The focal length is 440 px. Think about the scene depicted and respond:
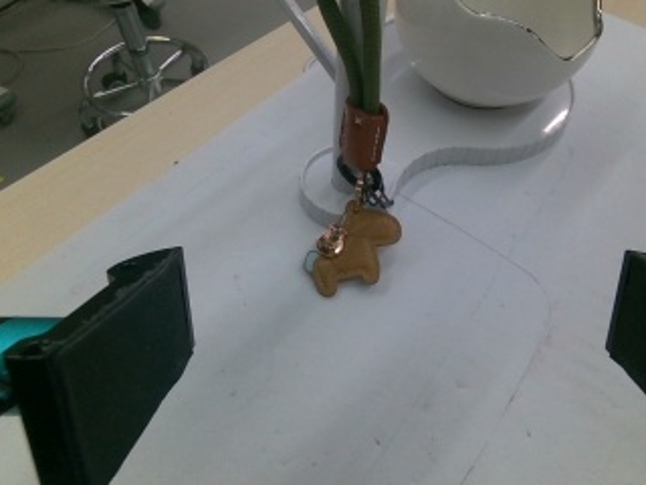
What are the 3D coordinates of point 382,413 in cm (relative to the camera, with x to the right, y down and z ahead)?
(2.8, 8.0, 20.3)

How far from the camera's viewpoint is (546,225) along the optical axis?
0.263m

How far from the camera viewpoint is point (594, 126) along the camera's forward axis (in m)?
0.315

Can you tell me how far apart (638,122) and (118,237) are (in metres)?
0.375

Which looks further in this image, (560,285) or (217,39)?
(217,39)

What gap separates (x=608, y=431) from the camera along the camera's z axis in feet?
0.645

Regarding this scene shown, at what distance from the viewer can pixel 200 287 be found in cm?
24.1

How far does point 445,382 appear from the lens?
211 mm

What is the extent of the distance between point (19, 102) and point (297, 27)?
137.5 cm

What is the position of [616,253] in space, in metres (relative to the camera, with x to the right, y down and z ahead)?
(0.178, 0.007, 0.252)

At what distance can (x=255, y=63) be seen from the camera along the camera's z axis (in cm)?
38.4

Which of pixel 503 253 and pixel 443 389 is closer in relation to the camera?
pixel 443 389

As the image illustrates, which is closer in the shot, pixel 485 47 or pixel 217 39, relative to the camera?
pixel 485 47

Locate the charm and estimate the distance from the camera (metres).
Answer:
[356,251], 0.239 metres

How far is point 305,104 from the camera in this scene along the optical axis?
12.76 inches

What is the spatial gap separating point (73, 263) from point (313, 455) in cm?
16.5

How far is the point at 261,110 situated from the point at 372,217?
13.4 centimetres

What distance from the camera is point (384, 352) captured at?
21.9 cm

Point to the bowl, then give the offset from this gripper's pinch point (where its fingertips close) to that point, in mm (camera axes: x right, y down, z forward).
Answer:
(499, 51), offset (83, -116, 129)
